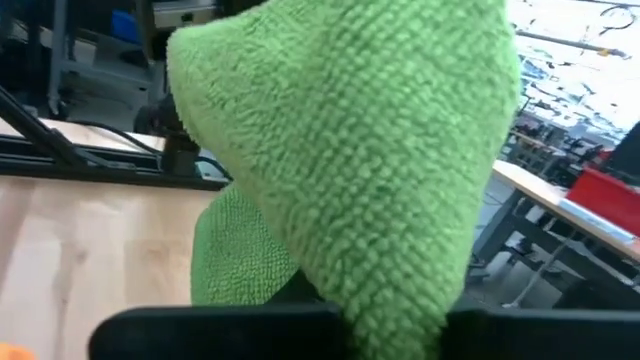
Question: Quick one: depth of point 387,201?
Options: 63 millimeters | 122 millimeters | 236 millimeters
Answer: 63 millimeters

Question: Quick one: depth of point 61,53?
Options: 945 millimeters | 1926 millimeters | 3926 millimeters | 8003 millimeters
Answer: 1926 millimeters

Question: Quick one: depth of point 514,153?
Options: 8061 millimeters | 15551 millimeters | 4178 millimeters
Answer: 4178 millimeters

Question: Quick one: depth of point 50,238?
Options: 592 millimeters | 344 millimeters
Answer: 344 millimeters

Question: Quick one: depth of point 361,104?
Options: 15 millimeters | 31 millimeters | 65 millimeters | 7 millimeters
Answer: 65 millimeters

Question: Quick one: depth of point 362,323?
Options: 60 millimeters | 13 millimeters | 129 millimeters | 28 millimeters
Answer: 60 millimeters

